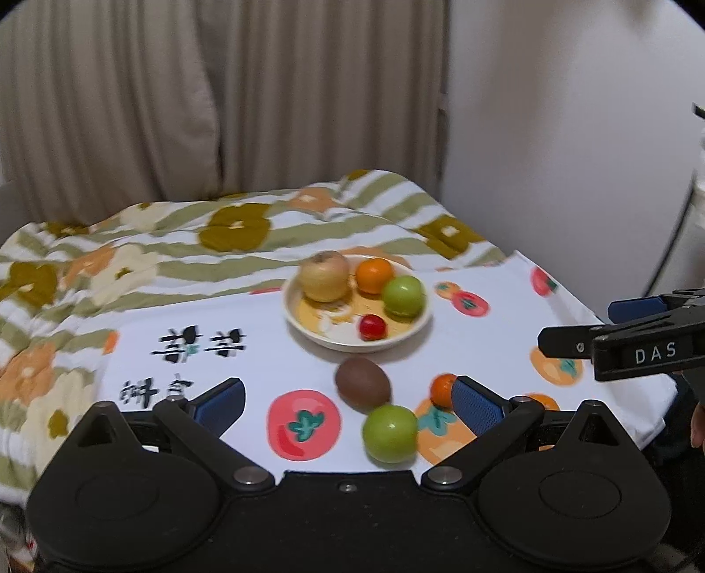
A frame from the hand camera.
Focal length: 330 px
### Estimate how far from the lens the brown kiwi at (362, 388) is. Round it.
The estimated depth of the brown kiwi at (362, 388) from the camera is 0.32 metres.

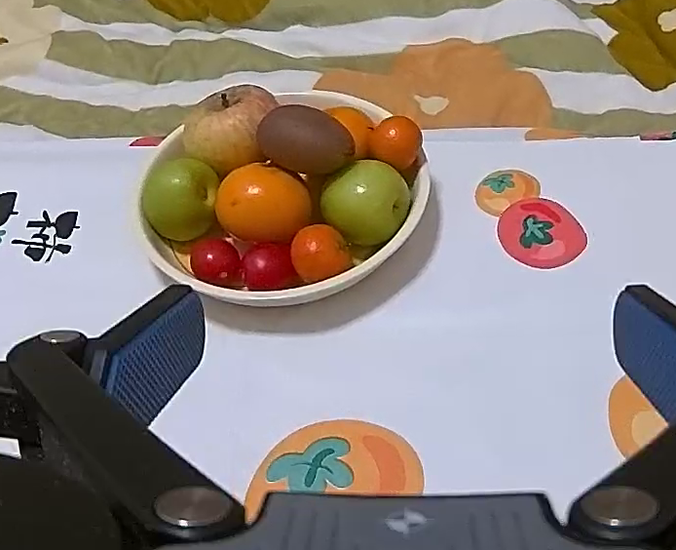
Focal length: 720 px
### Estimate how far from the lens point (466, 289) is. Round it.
The estimated depth of point (466, 289) from the camera is 0.45 metres.

